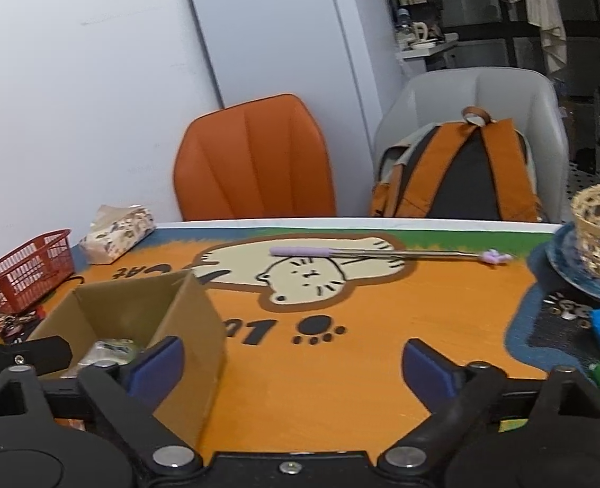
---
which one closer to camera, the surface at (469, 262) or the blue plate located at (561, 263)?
The blue plate located at (561, 263)
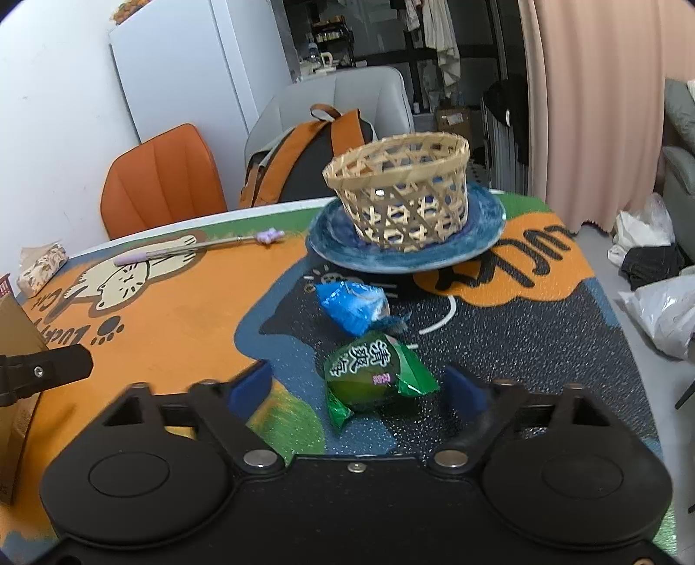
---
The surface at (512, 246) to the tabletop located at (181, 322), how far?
29.0 centimetres
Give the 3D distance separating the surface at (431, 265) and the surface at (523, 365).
8.2 centimetres
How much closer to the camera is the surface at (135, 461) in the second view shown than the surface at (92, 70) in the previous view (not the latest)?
83.0 centimetres
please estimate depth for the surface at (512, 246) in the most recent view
24.6 centimetres
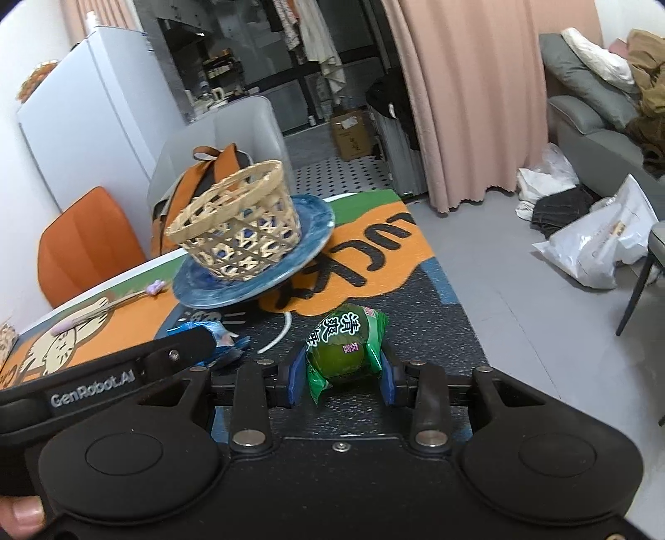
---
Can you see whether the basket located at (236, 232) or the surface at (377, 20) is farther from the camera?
The surface at (377, 20)
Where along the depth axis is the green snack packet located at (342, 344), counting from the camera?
12.6 centimetres
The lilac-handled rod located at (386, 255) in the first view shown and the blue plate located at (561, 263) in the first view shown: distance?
21.2 centimetres
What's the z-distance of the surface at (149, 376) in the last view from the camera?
10.8 centimetres
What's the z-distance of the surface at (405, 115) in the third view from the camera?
134.6 centimetres
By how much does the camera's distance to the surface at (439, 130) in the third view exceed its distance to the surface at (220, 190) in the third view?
96.5 centimetres
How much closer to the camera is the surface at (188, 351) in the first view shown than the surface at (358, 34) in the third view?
199.4 centimetres
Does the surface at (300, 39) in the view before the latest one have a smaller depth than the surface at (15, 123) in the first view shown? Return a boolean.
False
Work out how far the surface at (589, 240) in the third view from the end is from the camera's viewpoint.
29.4 centimetres
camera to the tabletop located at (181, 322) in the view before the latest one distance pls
25.5 centimetres
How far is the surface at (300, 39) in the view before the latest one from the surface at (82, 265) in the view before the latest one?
266.4 centimetres
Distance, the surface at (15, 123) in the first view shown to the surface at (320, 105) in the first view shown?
84.2 centimetres
